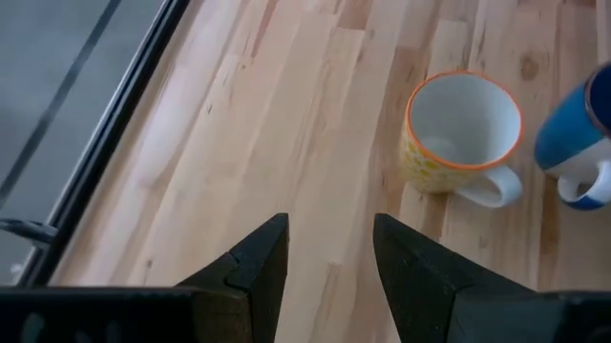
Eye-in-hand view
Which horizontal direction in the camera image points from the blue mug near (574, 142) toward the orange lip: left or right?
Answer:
left
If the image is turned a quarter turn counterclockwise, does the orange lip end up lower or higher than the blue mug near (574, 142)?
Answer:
lower
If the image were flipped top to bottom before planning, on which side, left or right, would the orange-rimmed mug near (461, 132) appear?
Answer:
right
